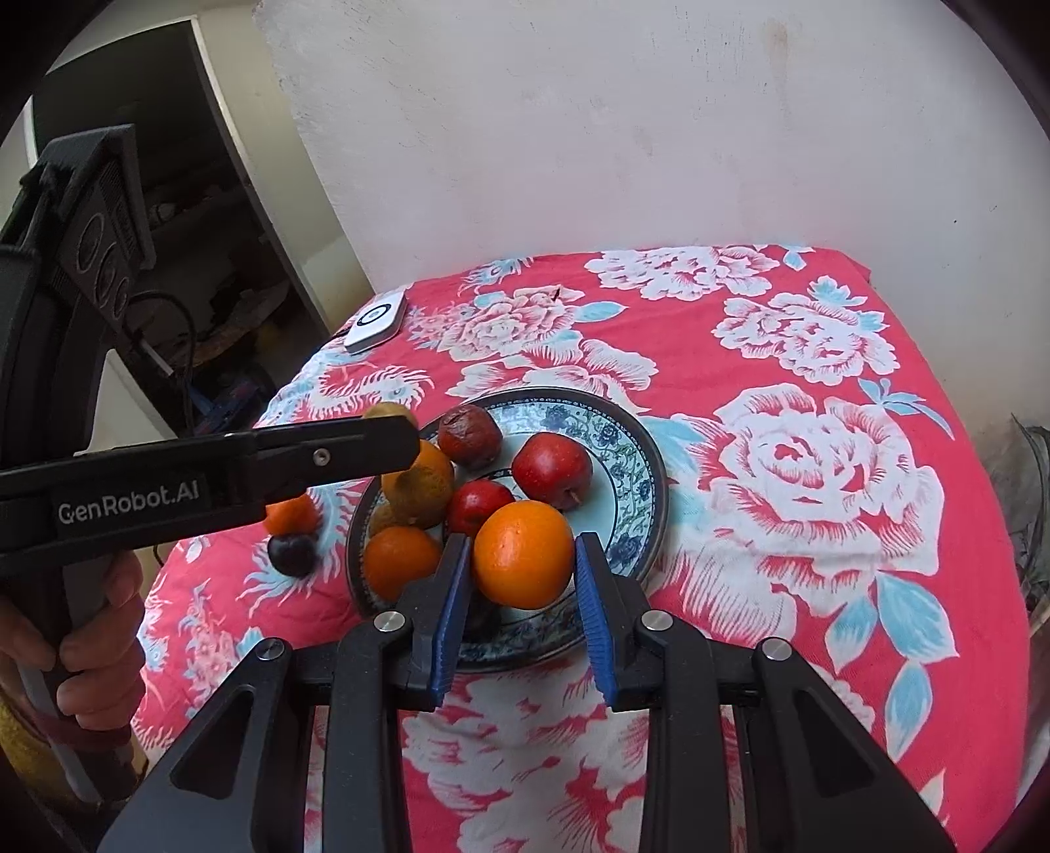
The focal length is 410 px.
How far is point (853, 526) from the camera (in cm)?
12.2
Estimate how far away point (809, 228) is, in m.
0.276
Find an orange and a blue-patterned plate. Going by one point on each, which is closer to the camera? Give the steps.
Orange: pixel (523, 549), depth ~ 10.8 cm
Blue-patterned plate: pixel (625, 508), depth ~ 16.1 cm
Depths: 10.8 < 16.1
Closer to the camera: orange
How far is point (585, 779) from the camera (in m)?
0.094
